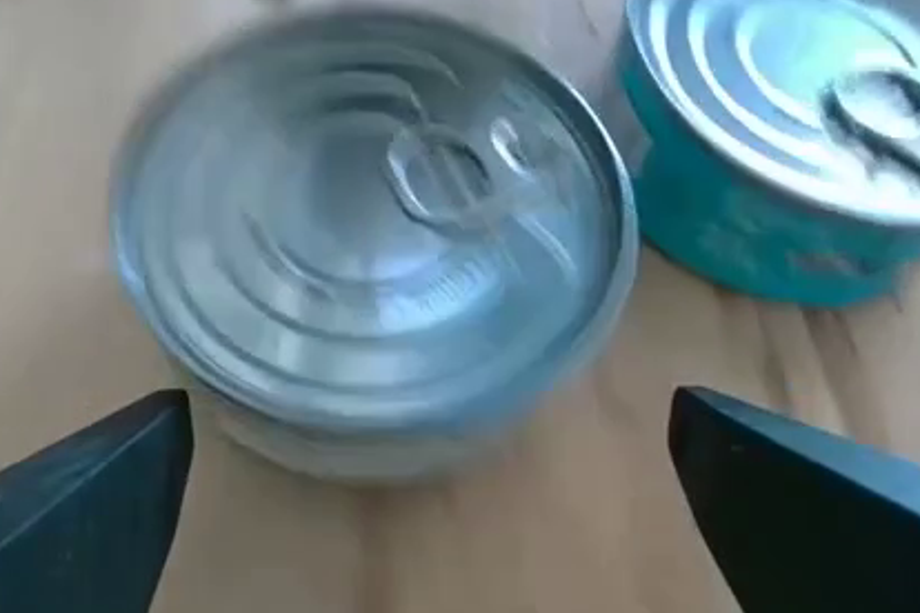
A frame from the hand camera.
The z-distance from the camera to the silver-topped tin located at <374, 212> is 11.9 cm.
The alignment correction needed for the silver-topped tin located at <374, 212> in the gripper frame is 1.0 cm to the left and 2.7 cm up.
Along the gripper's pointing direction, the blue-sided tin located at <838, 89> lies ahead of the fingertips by 4.7 cm.
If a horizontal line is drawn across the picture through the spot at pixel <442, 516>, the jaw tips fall above it.
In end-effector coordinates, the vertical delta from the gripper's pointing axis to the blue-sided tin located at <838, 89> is 4.4 cm up.
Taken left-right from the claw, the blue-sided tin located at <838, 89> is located 7.9 cm to the right.
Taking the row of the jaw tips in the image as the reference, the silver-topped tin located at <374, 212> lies above it.
